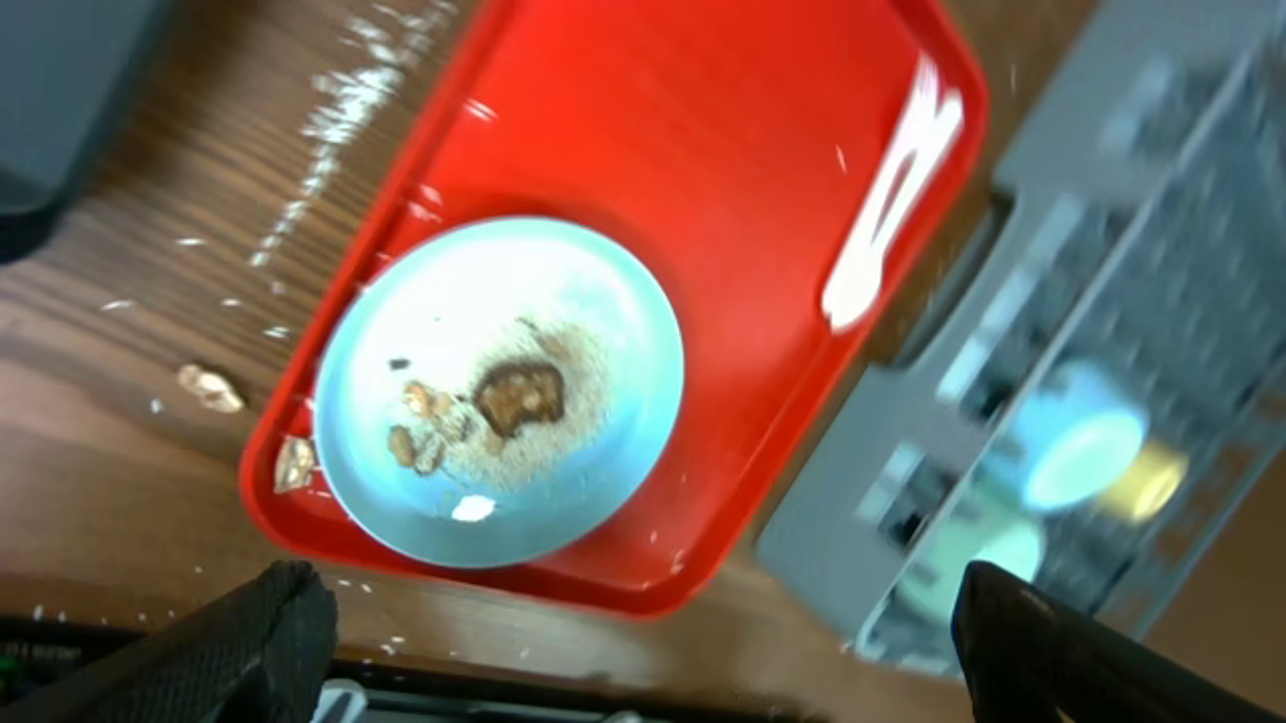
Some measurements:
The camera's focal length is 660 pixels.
Please work out how wide the round light blue plate at pixel (503, 264) is. About 18.2 centimetres.
Tell me the distance between the camera and the red tray at pixel (639, 119). About 31.7 centimetres.
